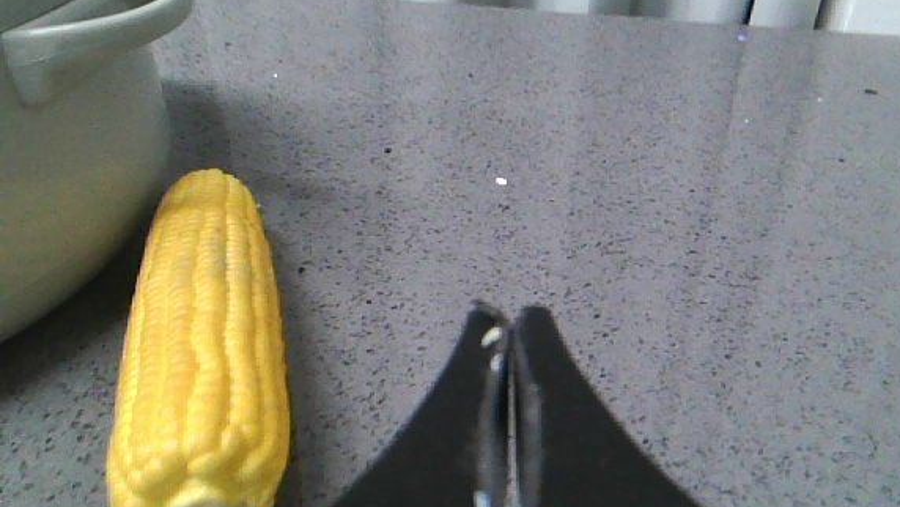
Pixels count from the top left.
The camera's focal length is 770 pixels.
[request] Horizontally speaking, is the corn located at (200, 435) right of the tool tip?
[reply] no
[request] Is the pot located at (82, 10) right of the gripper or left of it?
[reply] left
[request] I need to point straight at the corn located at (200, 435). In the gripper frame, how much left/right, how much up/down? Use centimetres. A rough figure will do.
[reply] left 8 centimetres, down 7 centimetres
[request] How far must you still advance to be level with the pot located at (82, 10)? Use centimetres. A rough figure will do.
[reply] ~16 centimetres
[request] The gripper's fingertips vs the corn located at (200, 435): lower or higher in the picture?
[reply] higher
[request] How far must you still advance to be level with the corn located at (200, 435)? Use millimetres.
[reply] ~68 millimetres
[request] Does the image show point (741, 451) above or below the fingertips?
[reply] below
